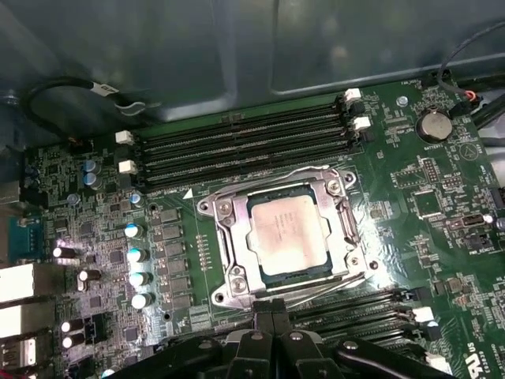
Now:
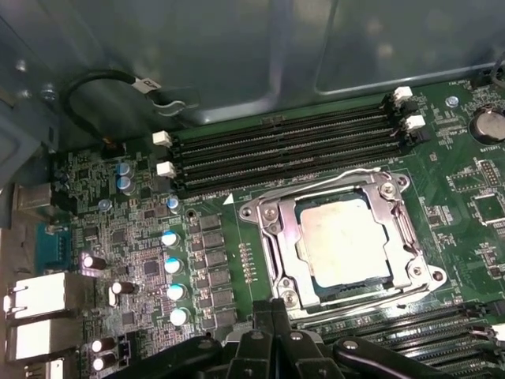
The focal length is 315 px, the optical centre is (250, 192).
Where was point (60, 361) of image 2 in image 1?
[32, 340]
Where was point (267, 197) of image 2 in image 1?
[222, 193]
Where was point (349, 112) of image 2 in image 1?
[303, 111]
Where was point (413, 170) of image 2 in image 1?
[361, 167]
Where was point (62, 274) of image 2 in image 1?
[31, 265]
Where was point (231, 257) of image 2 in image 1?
[189, 247]
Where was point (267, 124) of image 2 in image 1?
[225, 122]
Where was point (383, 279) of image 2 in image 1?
[324, 267]
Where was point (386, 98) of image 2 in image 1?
[337, 98]
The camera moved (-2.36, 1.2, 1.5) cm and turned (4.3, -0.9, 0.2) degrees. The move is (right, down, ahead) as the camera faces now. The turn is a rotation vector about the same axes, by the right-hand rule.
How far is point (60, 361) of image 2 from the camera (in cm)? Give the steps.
In image 1: (32, 340)
Lens distortion: small
Corrected for the turn = (32, 340) rotated by (-4.3, 0.9, -0.2) degrees = (31, 369)
Parallax in x = 31 - 60 = -29 px
Pixels from centre = 31 - 250 = -219 px
Depth = (focal length × move right - pixels from centre × move ahead) / parallax = (315 × (-2.36) - (-219) × 1.5) / (-29) = (-743.4 - (-328.5)) / (-29) = -414.9 / (-29) = 14.3 cm
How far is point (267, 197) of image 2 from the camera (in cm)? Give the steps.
In image 1: (222, 193)
Lens distortion: small
Corrected for the turn = (222, 193) rotated by (-4.3, 0.9, -0.2) degrees = (227, 217)
Parallax in x = 227 - 267 = -40 px
Pixels from centre = 227 - 250 = -23 px
Depth = (focal length × move right - pixels from centre × move ahead) / parallax = (315 × (-2.36) - (-23) × 1.5) / (-40) = (-743.4 - (-34.5)) / (-40) = -708.9 / (-40) = 17.7 cm
